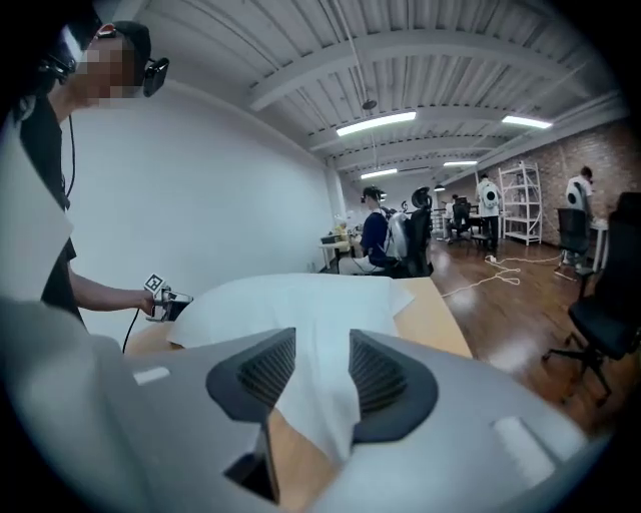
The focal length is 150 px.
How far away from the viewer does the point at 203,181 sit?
1.126m

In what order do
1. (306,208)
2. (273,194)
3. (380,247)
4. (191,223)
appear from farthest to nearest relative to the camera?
(306,208) → (273,194) → (380,247) → (191,223)

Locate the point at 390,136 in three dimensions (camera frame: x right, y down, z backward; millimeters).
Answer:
(1840, -3168, -3181)

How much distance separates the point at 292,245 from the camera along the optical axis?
8.016 feet

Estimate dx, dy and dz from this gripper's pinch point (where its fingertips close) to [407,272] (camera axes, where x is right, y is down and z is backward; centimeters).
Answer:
(84.9, 10.1, -124.4)

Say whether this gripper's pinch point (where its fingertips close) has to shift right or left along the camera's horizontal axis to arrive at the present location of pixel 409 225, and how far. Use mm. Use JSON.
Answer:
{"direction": "right", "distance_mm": 826}

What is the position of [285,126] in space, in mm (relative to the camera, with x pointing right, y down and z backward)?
(-616, -2303, -2168)

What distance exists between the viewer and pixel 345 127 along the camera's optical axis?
73.02 inches

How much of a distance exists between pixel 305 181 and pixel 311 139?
1.026 metres

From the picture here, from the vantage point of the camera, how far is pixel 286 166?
94.98 inches

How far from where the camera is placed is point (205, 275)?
1.139 meters

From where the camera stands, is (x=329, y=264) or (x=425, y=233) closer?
(x=425, y=233)

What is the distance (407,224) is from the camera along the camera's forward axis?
1.279 metres

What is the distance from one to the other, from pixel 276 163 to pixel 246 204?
1039 mm

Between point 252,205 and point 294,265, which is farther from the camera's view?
point 294,265

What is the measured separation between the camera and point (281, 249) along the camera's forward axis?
2.172 metres

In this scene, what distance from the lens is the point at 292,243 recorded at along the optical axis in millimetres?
2448

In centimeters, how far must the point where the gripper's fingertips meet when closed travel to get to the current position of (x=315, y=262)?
305.0

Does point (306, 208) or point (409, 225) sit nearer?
point (409, 225)

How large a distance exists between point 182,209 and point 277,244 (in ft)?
4.195

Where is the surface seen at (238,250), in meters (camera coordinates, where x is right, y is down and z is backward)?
(-0.872, -0.056, -1.499)

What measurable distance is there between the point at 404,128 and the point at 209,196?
4322 mm

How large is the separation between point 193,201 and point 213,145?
0.691m

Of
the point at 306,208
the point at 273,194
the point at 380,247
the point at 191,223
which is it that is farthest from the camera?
the point at 306,208

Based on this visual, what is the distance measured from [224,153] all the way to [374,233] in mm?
1845

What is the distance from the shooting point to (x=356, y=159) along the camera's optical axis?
412.8 centimetres
